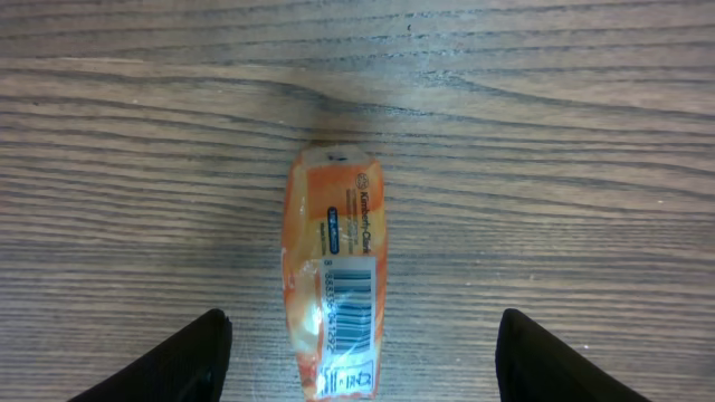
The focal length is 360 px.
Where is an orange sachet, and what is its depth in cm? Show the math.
Location: (333, 258)
Opposite edges: (283, 273), (385, 273)
Apparent size = 385 - 283 = 102 px
True size ≈ 3.0 cm
Depth = focal length · true size / apparent size = 360 · 3.0 / 102 = 10.6 cm
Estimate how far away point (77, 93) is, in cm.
13.8
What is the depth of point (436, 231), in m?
0.154
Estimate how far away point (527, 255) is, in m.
0.157
